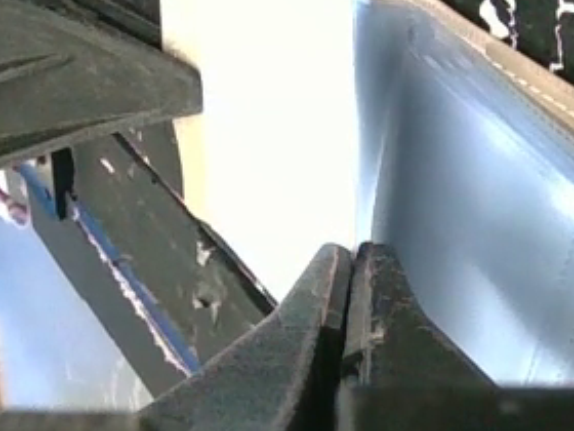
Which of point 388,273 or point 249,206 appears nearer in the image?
point 388,273

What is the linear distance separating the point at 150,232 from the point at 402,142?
7.68 inches

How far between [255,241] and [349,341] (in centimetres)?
14.1

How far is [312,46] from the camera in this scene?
0.604ft

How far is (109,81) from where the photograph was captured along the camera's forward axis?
23.3 centimetres

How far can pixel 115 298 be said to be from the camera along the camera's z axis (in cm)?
41.3

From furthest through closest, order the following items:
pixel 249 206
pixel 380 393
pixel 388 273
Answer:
pixel 249 206 → pixel 388 273 → pixel 380 393

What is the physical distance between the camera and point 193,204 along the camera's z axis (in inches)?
10.57

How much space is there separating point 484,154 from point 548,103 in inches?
0.56

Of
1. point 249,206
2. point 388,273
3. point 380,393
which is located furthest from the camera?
point 249,206

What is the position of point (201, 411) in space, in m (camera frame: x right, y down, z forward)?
(-0.007, 0.017, 0.081)

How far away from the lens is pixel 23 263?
555 millimetres

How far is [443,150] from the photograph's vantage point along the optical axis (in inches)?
6.47

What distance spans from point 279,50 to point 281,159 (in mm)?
28

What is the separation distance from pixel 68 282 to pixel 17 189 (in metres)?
0.07

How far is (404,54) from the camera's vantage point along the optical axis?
16.9cm

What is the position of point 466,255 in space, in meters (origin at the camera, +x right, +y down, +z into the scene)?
(0.034, 0.007, 0.166)

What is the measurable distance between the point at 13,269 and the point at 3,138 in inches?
14.08

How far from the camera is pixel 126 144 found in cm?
35.1

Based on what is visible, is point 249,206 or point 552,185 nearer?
point 552,185

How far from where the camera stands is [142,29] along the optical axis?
23.5 cm

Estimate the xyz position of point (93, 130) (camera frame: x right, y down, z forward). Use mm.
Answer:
(-50, -23, 240)

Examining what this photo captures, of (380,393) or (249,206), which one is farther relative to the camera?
(249,206)
